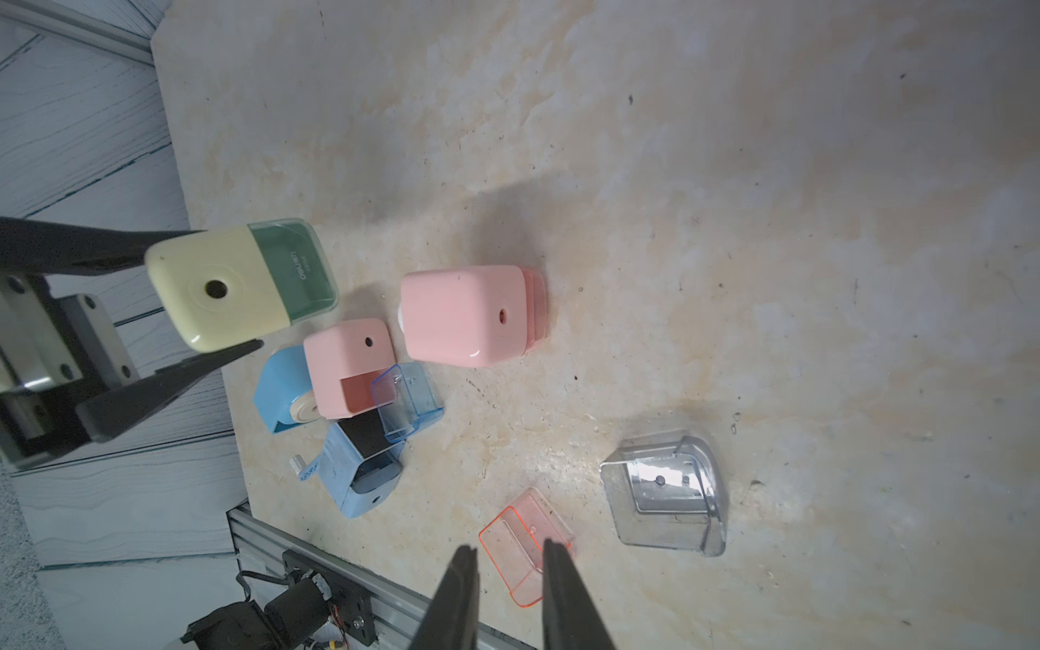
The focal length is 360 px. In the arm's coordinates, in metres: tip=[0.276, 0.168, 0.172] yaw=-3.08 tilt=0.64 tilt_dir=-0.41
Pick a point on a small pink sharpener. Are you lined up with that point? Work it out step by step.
Small pink sharpener: pixel (474, 314)
Going straight down, the gripper lands at: (656, 391)
Offset right in the picture ≈ -0.079 m
Offset up in the picture ≈ 0.046 m
Picture right, in the arm's axes = (cos(yaw), sin(yaw)) = (cos(-3.08), sin(-3.08)) = (-0.998, -0.062)
Picture up, in the arm's axes = (-sin(yaw), cos(yaw)) = (0.062, -0.998)
Move = offset right × picture right + offset up × picture up = -0.079 × (-0.998, -0.062) + 0.046 × (0.062, -0.998) = (0.082, -0.041) m
Goal = tip + move = (0.276, 0.168) + (0.082, -0.041) = (0.358, 0.127) m
Distance to move = √(0.082² + (-0.041)²) = 0.092 m
Lined up (within 0.02 m)? 0.092 ≥ 0.02, so no
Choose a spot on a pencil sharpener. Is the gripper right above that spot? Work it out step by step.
Pencil sharpener: pixel (244, 280)
Going straight down, the gripper lands at: (656, 391)
Offset right in the picture ≈ -0.171 m
Offset up in the picture ≈ 0.063 m
Picture right, in the arm's axes = (cos(yaw), sin(yaw)) = (cos(-3.08), sin(-3.08)) = (-0.998, -0.062)
Picture up, in the arm's axes = (-sin(yaw), cos(yaw)) = (0.062, -0.998)
Move = offset right × picture right + offset up × picture up = -0.171 × (-0.998, -0.062) + 0.063 × (0.062, -0.998) = (0.175, -0.052) m
Goal = tip + move = (0.276, 0.168) + (0.175, -0.052) = (0.451, 0.116) m
Distance to move = √(0.175² + (-0.052)²) = 0.183 m
Lined up (within 0.02 m)? 0.183 ≥ 0.02, so no
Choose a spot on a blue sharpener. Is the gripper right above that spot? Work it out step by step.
Blue sharpener: pixel (359, 466)
Going straight down, the gripper lands at: (656, 391)
Offset right in the picture ≈ -0.260 m
Offset up in the picture ≈ -0.107 m
Picture right, in the arm's axes = (cos(yaw), sin(yaw)) = (cos(-3.08), sin(-3.08)) = (-0.998, -0.062)
Picture up, in the arm's axes = (-sin(yaw), cos(yaw)) = (0.062, -0.998)
Move = offset right × picture right + offset up × picture up = -0.260 × (-0.998, -0.062) + (-0.107) × (0.062, -0.998) = (0.253, 0.123) m
Goal = tip + move = (0.276, 0.168) + (0.253, 0.123) = (0.529, 0.291) m
Distance to move = √(0.253² + 0.123²) = 0.281 m
Lined up (within 0.02 m)? 0.281 ≥ 0.02, so no
